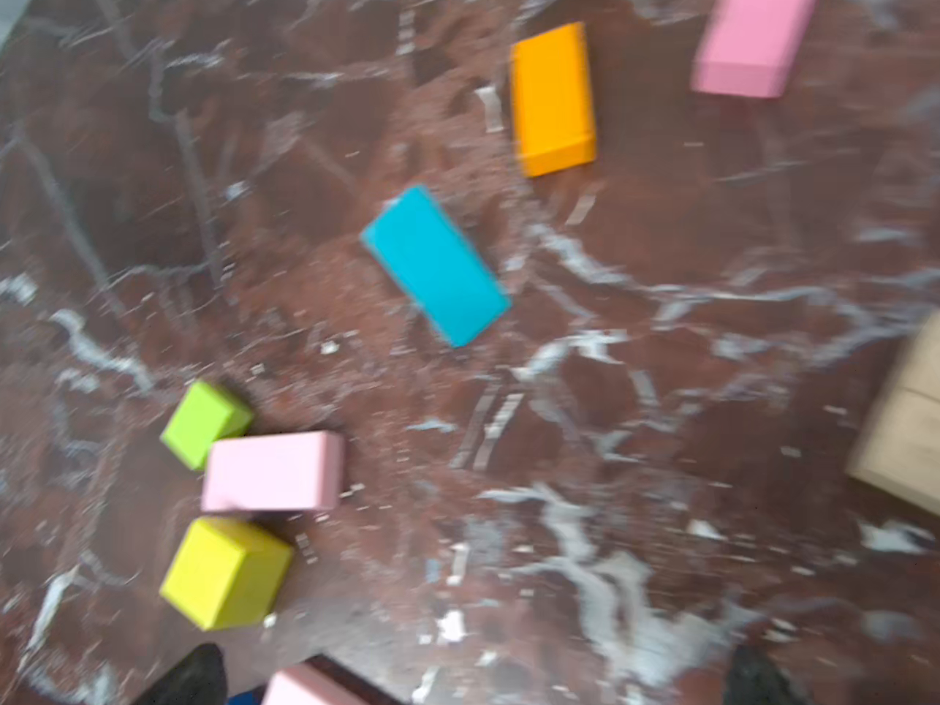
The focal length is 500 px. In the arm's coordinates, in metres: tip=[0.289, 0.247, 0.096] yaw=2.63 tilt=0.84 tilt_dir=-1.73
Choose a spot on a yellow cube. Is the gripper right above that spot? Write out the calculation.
Yellow cube: at (230, 565)
Going straight down, the gripper lands at: (556, 613)
Gap right in the picture ≈ -0.118 m
Gap up in the picture ≈ 0.015 m
Picture right, in the arm's axes = (cos(yaw), sin(yaw)) = (cos(2.63), sin(2.63)) = (-0.872, 0.490)
Picture up, in the arm's axes = (-sin(yaw), cos(yaw)) = (-0.490, -0.872)
Move = gap right * picture right + gap up * picture up = -0.118 * (-0.872, 0.490) + 0.015 * (-0.490, -0.872) = (0.096, -0.071) m
Goal = tip + move = (0.289, 0.247) + (0.096, -0.071) = (0.385, 0.176) m
Distance to move = sqrt(0.096^2 + (-0.071)^2) = 0.119 m
Lined up (within 0.02 m)? 0.119 >= 0.02, so no
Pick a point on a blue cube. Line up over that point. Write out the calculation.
Blue cube: at (415, 242)
Going straight down, the gripper lands at: (556, 613)
Gap right in the picture ≈ -0.042 m
Gap up in the picture ≈ 0.129 m
Picture right, in the arm's axes = (cos(yaw), sin(yaw)) = (cos(2.63), sin(2.63)) = (-0.872, 0.490)
Picture up, in the arm's axes = (-sin(yaw), cos(yaw)) = (-0.490, -0.872)
Move = gap right * picture right + gap up * picture up = -0.042 * (-0.872, 0.490) + 0.129 * (-0.490, -0.872) = (-0.027, -0.133) m
Goal = tip + move = (0.289, 0.247) + (-0.027, -0.133) = (0.262, 0.114) m
Distance to move = sqrt((-0.027)^2 + (-0.133)^2) = 0.136 m
Lined up before the move (within 0.02 m)? 0.136 >= 0.02, so no
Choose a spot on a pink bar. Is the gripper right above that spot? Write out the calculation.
Pink bar: at (761, 13)
Going straight down, the gripper lands at: (556, 613)
Gap right in the picture ≈ 0.093 m
Gap up in the picture ≈ 0.198 m
Picture right, in the arm's axes = (cos(yaw), sin(yaw)) = (cos(2.63), sin(2.63)) = (-0.872, 0.490)
Picture up, in the arm's axes = (-sin(yaw), cos(yaw)) = (-0.490, -0.872)
Move = gap right * picture right + gap up * picture up = 0.093 * (-0.872, 0.490) + 0.198 * (-0.490, -0.872) = (-0.178, -0.127) m
Goal = tip + move = (0.289, 0.247) + (-0.178, -0.127) = (0.111, 0.120) m
Distance to move = sqrt((-0.178)^2 + (-0.127)^2) = 0.219 m
Lined up (within 0.02 m)? 0.219 >= 0.02, so no
